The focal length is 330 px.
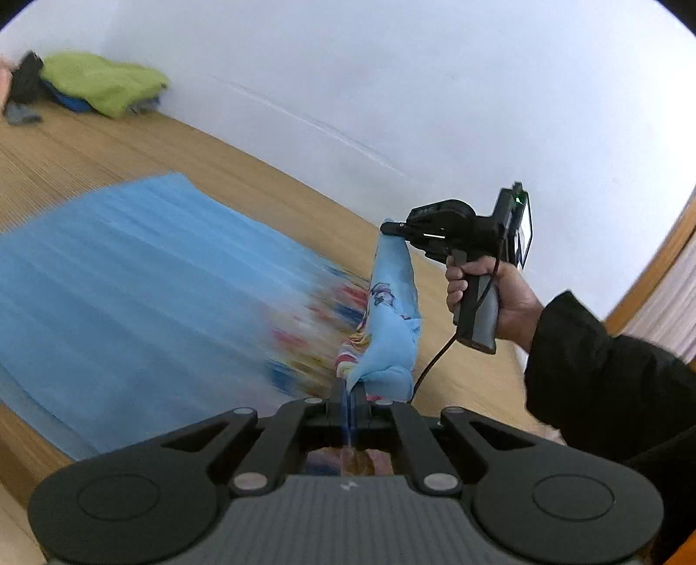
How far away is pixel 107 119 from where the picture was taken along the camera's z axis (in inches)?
21.62

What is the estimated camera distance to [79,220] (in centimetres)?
28.4

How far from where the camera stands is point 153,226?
36.0cm

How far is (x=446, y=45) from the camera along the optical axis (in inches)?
21.82

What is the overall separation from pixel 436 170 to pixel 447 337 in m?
0.437

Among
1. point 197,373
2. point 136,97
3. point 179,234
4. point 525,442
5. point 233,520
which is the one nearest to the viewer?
point 233,520

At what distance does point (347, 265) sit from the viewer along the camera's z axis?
58.0 centimetres

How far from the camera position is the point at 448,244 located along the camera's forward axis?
0.385 meters

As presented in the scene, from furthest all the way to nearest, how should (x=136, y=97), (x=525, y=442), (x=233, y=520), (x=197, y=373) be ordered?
(x=136, y=97) > (x=197, y=373) > (x=525, y=442) > (x=233, y=520)

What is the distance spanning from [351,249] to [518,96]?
568 mm

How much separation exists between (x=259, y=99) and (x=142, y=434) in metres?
0.814

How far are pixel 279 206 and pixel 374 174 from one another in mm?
292

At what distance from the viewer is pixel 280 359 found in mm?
323

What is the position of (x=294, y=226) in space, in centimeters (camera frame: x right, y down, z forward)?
(-9.8, -14.6, 59.2)

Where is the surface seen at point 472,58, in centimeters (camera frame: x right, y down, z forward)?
(29.6, -57.9, 55.8)

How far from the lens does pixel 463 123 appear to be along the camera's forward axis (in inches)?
25.91

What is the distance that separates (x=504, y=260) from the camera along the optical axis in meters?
0.344

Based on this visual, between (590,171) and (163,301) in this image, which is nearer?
(163,301)

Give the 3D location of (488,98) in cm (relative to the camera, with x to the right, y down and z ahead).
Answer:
(33.7, -49.1, 60.8)

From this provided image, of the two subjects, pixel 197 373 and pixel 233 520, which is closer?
pixel 233 520

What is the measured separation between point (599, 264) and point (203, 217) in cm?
104.9

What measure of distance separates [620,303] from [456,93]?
889 mm

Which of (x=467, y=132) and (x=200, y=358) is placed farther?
(x=467, y=132)
